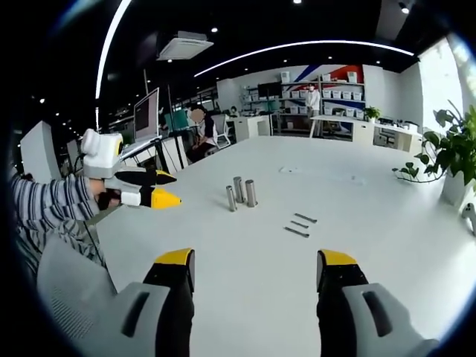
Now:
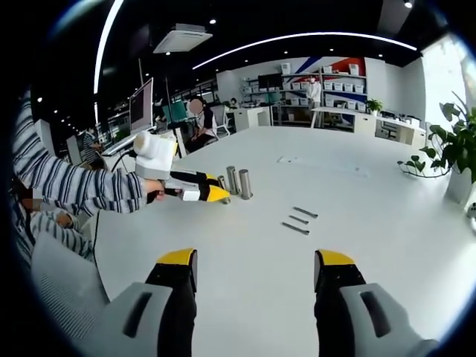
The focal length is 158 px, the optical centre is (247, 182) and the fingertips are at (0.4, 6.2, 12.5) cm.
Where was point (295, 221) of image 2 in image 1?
[296, 226]
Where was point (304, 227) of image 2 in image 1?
[304, 231]
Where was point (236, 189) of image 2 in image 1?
[242, 198]
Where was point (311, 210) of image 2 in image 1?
[310, 216]
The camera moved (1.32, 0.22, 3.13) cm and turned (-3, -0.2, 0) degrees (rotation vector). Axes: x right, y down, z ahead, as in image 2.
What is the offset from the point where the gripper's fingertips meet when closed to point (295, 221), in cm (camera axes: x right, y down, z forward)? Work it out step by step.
In image 1: (296, 226)
Lens distortion: small
With the camera's turn undone = (296, 226) rotated by (3, 0.2, 0) degrees = (296, 217)
Disparity in y = 217 - 221 = -4 px, too small to triangulate
Depth ≈ 26.8 cm
Right of the camera ≈ 8.5 cm
Down from the camera ≈ 7.0 cm
From the fingertips = (right, down, depth) - fingertips = (8.5, 7.0, 26.8) - (0.4, 6.2, 12.5) = (8.1, 0.8, 14.3) cm
Between the fingers? no
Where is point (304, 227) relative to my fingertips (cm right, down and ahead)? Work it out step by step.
In image 1: (304, 231)
Lens distortion: small
With the camera's turn undone = (304, 231) rotated by (3, 0.2, 0) degrees = (304, 222)
Disparity in y = 222 - 227 = -5 px, too small to triangulate
Depth ≈ 25.1 cm
Right of the camera ≈ 9.8 cm
Down from the camera ≈ 7.7 cm
From the fingertips = (right, down, depth) - fingertips = (9.8, 7.7, 25.1) - (0.4, 6.2, 12.5) = (9.4, 1.5, 12.6) cm
Between the fingers? no
